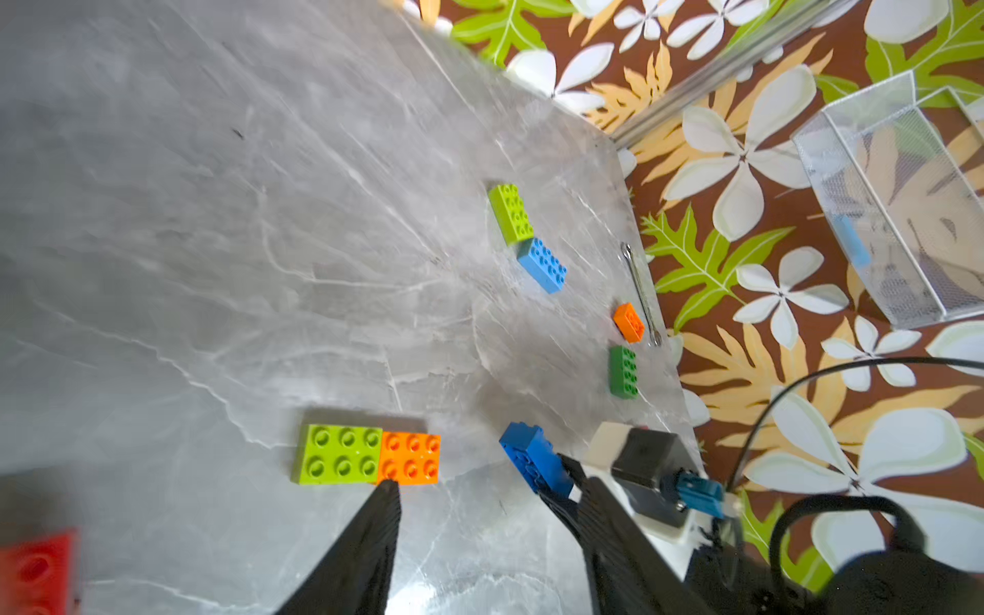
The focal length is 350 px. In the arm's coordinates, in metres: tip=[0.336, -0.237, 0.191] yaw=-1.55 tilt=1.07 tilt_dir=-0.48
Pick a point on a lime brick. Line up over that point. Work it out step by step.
Lime brick: at (336, 451)
Spot straight below the gripper: (313, 480)
Error right in the image: about 0.010 m
Error up in the image: about 0.016 m
Image right, in the arm's axes = (cos(yaw), sin(yaw)) = (cos(-1.55), sin(-1.55)) = (0.021, -1.000)
Image up, in the arm's axes = (-sin(yaw), cos(yaw)) = (1.000, 0.021)
Move = error right * image right + error up * image up = 0.010 * (0.021, -1.000) + 0.016 * (1.000, 0.021) = (0.016, -0.010) m
Goal = tip + move = (0.336, -0.237) + (0.016, -0.010) = (0.352, -0.247) m
Length of the move = sqrt(0.016^2 + (-0.010)^2) = 0.019 m
Lined up already (within 0.02 m)? 0.019 < 0.02, so yes
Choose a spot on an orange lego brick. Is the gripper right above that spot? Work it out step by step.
Orange lego brick: at (411, 451)
Spot straight below the gripper: (313, 480)
Error right in the image: about 0.062 m
Error up in the image: about 0.016 m
Image right, in the arm's axes = (cos(yaw), sin(yaw)) = (cos(-1.55), sin(-1.55)) = (0.021, -1.000)
Image up, in the arm's axes = (-sin(yaw), cos(yaw)) = (1.000, 0.021)
Move = error right * image right + error up * image up = 0.062 * (0.021, -1.000) + 0.016 * (1.000, 0.021) = (0.017, -0.062) m
Goal = tip + move = (0.336, -0.237) + (0.017, -0.062) = (0.353, -0.299) m
Length of the move = sqrt(0.017^2 + (-0.062)^2) = 0.064 m
Lined up (within 0.02 m)? 0.064 >= 0.02, so no
